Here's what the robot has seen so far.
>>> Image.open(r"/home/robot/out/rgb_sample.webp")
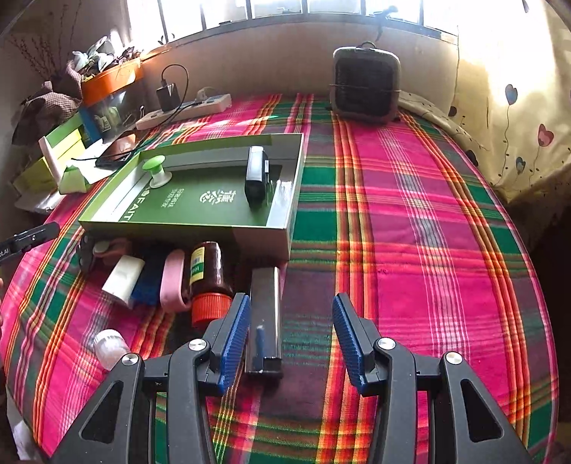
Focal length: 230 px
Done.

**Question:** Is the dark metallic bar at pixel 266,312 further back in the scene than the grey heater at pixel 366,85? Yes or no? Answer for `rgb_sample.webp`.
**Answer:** no

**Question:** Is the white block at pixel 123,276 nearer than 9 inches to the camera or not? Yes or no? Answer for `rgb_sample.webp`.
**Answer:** yes

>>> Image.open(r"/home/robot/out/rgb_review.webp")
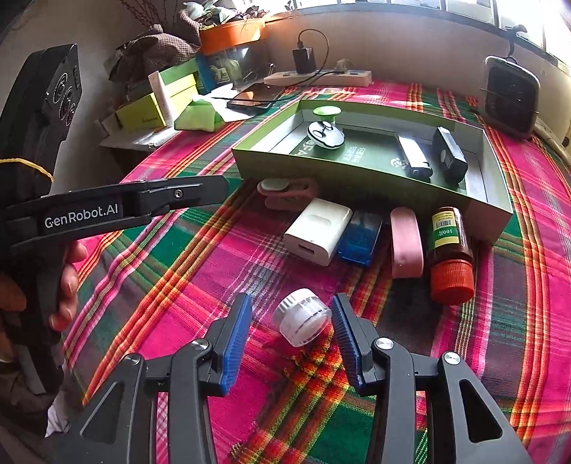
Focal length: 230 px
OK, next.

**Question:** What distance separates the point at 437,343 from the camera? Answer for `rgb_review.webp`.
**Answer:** ~4.0 inches

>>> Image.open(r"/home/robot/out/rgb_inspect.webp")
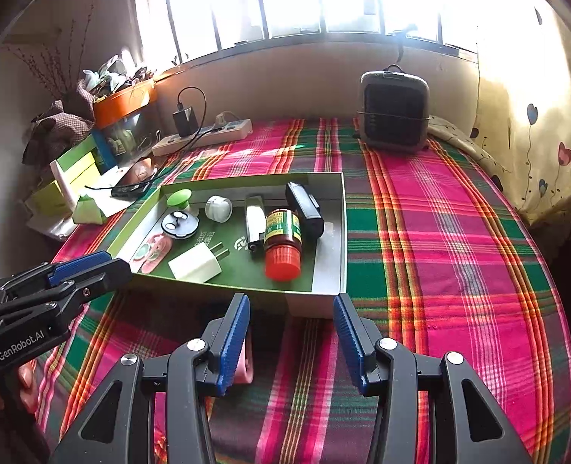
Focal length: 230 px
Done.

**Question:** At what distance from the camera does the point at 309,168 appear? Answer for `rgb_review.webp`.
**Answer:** ~7.0 inches

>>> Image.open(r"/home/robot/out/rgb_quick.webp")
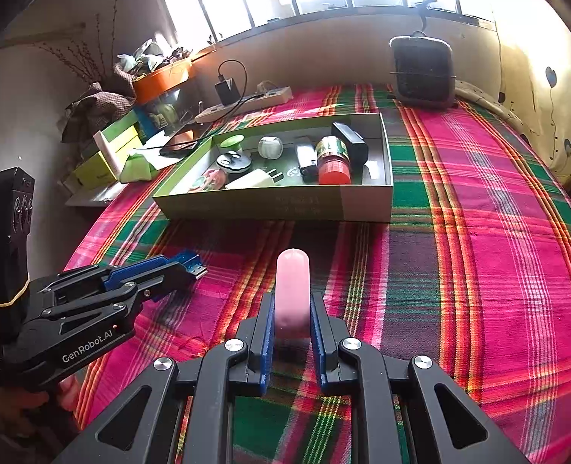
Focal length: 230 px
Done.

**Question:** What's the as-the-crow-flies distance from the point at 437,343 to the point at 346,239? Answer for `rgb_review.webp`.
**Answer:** ~3.4 inches

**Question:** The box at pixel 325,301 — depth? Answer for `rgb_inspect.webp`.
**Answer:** ~5.7 inches

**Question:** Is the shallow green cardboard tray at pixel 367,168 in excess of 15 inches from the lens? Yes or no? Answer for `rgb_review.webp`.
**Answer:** no

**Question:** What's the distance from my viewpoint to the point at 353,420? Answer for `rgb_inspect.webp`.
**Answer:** ~4.2 inches

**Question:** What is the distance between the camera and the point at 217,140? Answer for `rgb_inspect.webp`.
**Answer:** ~18.7 inches

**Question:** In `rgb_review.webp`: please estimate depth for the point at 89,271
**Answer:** ~7.8 inches

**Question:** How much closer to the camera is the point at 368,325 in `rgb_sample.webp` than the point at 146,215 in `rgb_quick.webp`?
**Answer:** 8.1 inches

